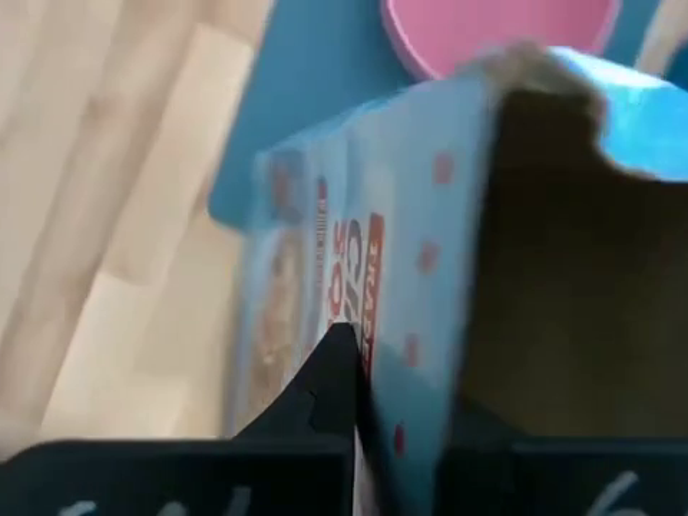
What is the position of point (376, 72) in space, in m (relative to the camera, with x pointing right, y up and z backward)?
(0.023, 0.136, -0.343)

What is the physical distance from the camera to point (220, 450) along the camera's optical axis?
0.03 m

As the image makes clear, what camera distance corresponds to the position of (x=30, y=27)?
11.57 inches

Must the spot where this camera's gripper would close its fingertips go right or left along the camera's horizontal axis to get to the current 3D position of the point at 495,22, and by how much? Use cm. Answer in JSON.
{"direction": "right", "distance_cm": 10.3}

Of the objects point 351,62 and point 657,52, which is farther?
point 657,52

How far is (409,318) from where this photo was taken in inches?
2.92

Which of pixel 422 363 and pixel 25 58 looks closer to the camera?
pixel 422 363

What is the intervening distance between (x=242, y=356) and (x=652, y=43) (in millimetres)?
410

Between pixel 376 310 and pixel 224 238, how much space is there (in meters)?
0.27

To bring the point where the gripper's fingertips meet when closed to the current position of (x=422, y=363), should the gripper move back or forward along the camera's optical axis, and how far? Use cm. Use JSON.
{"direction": "back", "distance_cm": 4.0}

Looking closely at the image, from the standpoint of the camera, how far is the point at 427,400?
2.59 inches

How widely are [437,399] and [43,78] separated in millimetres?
349

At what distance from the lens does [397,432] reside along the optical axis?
71mm

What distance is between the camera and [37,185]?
306 millimetres

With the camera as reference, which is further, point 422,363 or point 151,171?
point 151,171

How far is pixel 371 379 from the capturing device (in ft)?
0.28

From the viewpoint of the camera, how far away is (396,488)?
0.237 ft

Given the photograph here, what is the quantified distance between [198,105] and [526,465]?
0.33m

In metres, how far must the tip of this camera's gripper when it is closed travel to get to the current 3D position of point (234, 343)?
0.26

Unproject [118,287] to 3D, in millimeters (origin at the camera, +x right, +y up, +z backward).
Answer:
(-164, -21, -325)

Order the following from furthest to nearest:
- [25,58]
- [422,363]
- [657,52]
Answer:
1. [657,52]
2. [25,58]
3. [422,363]

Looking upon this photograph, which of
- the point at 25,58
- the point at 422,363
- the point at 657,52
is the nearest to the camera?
the point at 422,363

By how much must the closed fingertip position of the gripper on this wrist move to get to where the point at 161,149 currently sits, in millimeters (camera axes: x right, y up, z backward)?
(-132, 96, -211)

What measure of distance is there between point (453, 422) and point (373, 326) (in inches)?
1.17

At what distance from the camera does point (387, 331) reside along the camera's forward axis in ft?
0.27

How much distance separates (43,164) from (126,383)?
168 millimetres

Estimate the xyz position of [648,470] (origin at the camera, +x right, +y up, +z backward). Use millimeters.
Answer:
(23, -16, -37)
